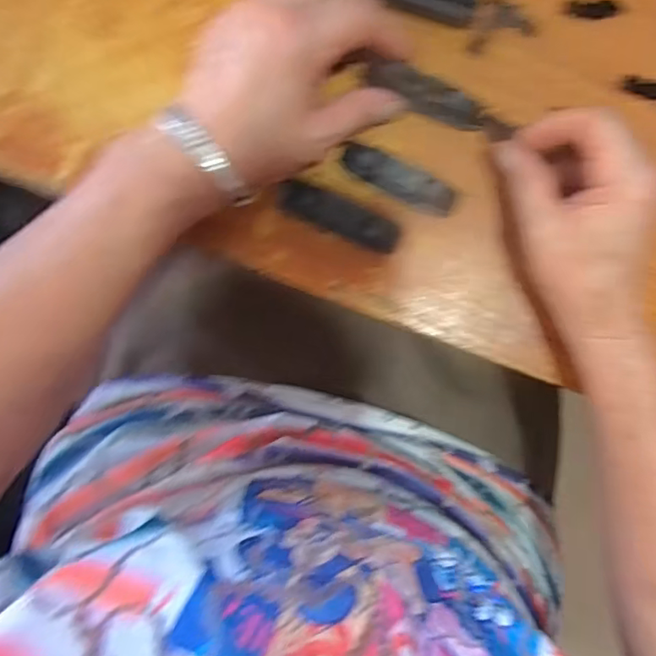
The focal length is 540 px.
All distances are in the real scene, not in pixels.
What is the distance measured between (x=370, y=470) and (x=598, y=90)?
291mm

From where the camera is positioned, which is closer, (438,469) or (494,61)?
(494,61)

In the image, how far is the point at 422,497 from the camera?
37.7 centimetres

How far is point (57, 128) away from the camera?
0.326 m

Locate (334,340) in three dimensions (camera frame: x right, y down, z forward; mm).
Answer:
(10, 7, 439)

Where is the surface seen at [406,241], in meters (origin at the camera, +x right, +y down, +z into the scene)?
(0.050, -0.054, 0.318)

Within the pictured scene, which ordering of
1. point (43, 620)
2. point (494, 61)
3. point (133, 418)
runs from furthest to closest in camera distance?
point (133, 418), point (494, 61), point (43, 620)

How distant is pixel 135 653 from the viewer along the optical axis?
21.1cm

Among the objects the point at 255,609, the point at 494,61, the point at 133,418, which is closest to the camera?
the point at 255,609

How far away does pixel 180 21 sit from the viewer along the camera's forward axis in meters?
0.320

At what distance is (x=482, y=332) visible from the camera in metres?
0.317

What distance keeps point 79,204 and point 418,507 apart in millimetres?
264

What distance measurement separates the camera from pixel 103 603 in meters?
0.220

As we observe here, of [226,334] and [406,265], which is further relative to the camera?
[226,334]

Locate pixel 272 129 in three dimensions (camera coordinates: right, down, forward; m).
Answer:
(-0.023, -0.095, 0.255)

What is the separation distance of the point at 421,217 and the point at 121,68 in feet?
0.628

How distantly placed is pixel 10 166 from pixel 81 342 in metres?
0.120

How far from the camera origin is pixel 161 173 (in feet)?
0.888

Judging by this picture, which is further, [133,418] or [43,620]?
[133,418]

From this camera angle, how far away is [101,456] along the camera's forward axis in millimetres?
397

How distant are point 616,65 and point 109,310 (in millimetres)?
320

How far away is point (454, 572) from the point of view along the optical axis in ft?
0.913

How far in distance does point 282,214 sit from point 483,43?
0.157m
